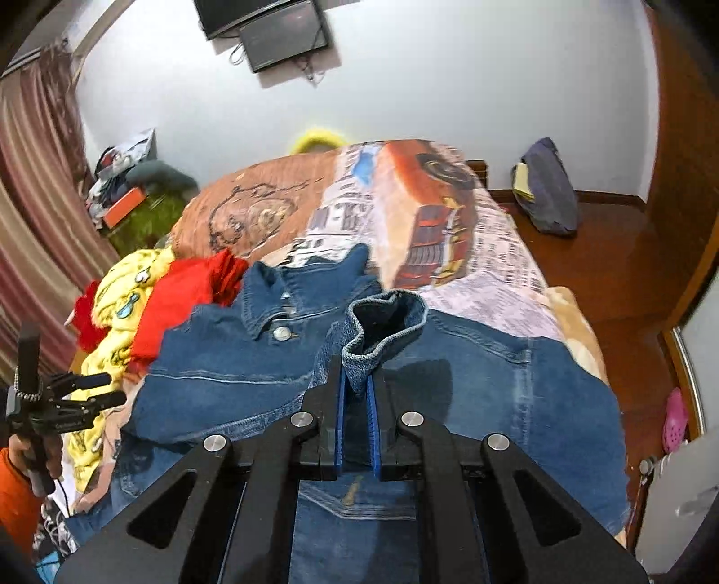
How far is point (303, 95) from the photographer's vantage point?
1059 mm

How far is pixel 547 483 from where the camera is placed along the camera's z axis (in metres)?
0.04

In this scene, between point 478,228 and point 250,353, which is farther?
point 478,228

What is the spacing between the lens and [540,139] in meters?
0.94

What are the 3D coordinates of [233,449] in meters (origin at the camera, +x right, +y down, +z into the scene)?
(-0.034, 0.043, 0.065)

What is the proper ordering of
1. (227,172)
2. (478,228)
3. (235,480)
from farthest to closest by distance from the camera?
(227,172), (478,228), (235,480)

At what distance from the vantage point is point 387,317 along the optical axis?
0.425 feet

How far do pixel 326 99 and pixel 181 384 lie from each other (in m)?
1.31

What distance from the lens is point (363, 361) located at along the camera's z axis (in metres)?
0.10

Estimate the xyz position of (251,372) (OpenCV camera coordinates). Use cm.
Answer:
(-10.9, 8.3, 28.2)

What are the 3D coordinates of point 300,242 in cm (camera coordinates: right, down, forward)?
(-8.5, -9.4, 46.4)

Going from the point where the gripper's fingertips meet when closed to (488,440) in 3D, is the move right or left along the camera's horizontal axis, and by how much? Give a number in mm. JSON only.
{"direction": "right", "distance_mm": 38}

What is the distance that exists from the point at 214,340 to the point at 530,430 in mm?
366

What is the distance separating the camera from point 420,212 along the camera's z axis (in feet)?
1.59

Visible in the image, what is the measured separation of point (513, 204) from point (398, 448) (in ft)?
5.20

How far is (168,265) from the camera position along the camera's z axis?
1.868 feet

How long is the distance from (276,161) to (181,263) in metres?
0.37

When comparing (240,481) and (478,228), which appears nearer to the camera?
(240,481)

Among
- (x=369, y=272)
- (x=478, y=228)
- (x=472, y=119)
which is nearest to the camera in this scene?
(x=369, y=272)

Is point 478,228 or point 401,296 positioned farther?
point 478,228

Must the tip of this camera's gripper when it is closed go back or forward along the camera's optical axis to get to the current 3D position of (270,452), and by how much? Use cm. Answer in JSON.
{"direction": "back", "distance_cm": 6.7}

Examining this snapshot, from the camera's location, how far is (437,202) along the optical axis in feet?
1.63

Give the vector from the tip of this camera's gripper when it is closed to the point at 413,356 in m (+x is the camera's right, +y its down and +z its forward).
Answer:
(0.058, 0.020, 0.125)

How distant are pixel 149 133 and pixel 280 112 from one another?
34.96 inches

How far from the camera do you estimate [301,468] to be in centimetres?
6.3

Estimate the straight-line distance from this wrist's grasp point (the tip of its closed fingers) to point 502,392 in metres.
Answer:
0.15

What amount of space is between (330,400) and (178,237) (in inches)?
25.92
